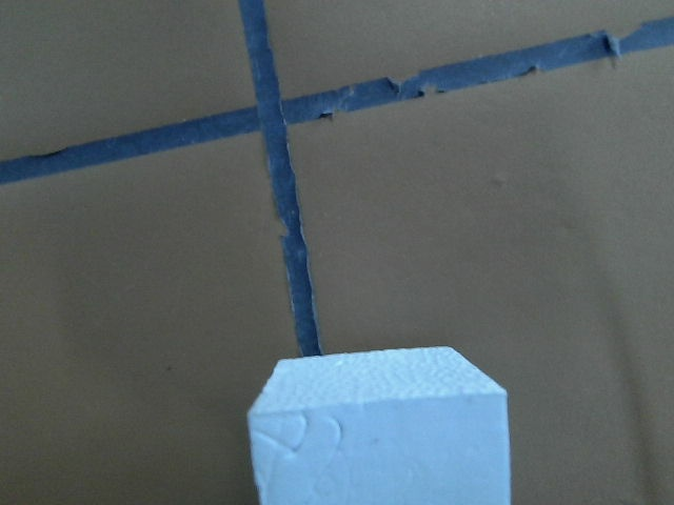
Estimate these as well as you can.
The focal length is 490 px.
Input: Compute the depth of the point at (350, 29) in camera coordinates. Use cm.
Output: approximately 18.7 centimetres
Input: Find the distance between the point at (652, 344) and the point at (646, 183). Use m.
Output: approximately 0.058 metres
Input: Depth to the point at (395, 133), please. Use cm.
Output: approximately 18.5 centimetres
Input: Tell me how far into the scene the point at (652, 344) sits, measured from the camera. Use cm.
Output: approximately 17.3 centimetres
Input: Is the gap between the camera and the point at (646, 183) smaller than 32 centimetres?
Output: yes
